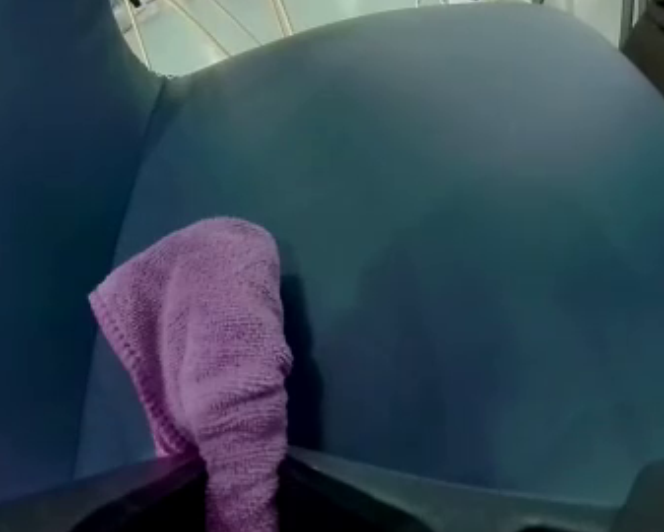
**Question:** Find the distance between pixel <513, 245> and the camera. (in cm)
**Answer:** 12.9 cm, roughly.

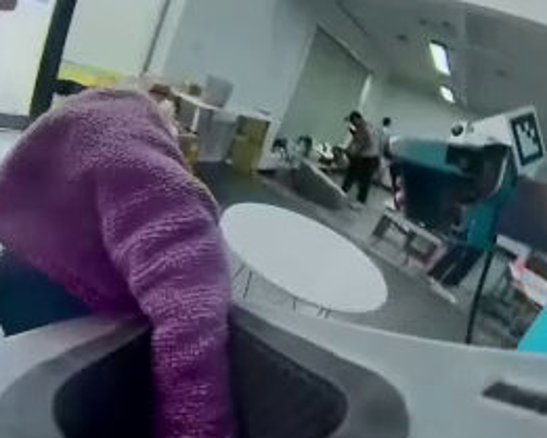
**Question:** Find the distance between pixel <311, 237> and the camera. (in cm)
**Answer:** 104.2 cm, roughly.

